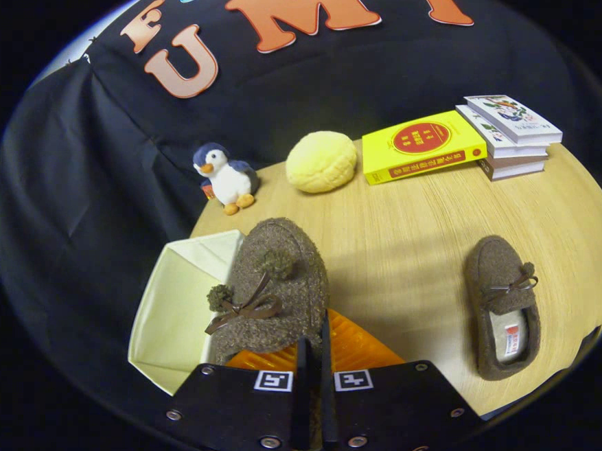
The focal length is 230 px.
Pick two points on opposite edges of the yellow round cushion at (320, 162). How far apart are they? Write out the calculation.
Actual size ≈ 15.0 cm
Opposite edges: (285, 162), (355, 162)
Size in the image = 355 - 285 = 70 px
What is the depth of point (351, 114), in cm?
60.6
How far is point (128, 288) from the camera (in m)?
0.621
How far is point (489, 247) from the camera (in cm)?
22.1
